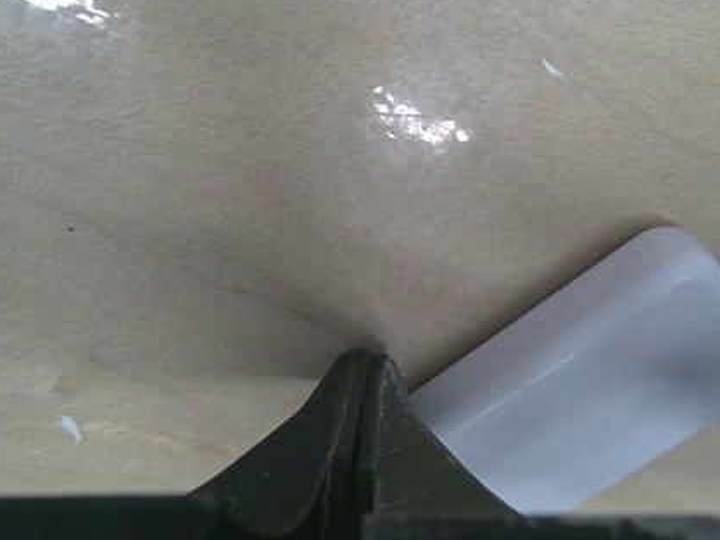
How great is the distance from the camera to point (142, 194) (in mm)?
120

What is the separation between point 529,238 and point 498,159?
0.021 m

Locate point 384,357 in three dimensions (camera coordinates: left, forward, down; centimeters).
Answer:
(-0.5, 14.0, 1.8)

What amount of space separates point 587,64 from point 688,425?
8.9cm

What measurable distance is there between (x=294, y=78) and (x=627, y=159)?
6.7cm

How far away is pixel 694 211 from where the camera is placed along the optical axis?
13.9 centimetres

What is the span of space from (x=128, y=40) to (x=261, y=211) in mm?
36

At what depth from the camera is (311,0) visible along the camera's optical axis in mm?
105

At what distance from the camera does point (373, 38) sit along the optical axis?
110 millimetres

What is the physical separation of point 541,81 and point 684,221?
50mm

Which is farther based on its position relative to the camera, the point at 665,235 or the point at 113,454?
the point at 113,454

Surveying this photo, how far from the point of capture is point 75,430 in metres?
0.150

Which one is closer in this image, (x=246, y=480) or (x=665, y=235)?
(x=246, y=480)

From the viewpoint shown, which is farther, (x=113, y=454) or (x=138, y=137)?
(x=113, y=454)

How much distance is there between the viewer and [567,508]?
168 mm

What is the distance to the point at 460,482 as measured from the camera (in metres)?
0.081

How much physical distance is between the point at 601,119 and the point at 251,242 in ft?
0.230

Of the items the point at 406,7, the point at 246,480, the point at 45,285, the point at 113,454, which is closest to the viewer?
the point at 246,480

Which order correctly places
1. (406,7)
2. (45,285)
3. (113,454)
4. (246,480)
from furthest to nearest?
1. (113,454)
2. (45,285)
3. (406,7)
4. (246,480)

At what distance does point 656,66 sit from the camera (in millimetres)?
119

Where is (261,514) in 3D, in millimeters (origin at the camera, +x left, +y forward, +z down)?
(10, 69, 25)

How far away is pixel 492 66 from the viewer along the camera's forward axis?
11.5cm

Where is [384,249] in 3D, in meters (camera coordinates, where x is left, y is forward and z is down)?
(-0.005, 0.134, -0.004)
